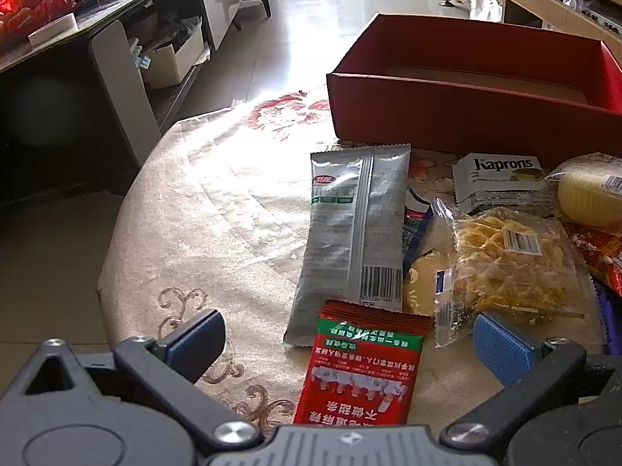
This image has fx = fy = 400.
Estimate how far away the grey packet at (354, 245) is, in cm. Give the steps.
Real size ≈ 5.7 cm
Opposite edges: (307, 243), (402, 249)
Size in pixels = √((402 − 307)² + (249 − 243)²) = 95 px
Depth = focal length × real size ÷ size in pixels = 400 × 5.7 ÷ 95 = 24.0 cm
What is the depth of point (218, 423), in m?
0.06
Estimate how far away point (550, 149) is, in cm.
29.5
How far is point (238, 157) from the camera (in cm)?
35.3
